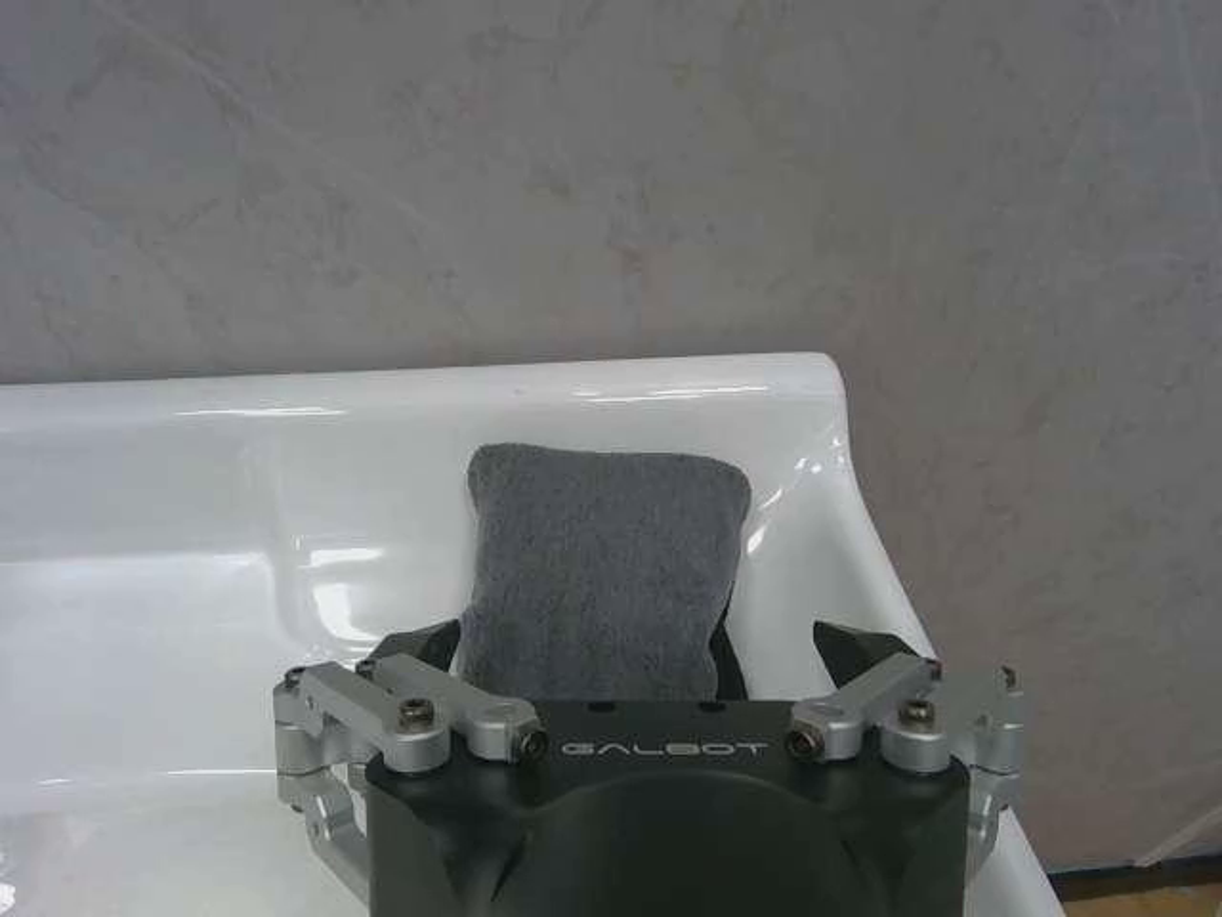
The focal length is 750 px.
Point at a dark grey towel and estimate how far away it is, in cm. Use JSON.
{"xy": [608, 549], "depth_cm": 23.5}
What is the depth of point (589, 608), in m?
0.223
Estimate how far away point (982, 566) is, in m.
0.431
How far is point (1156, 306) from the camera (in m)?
0.317
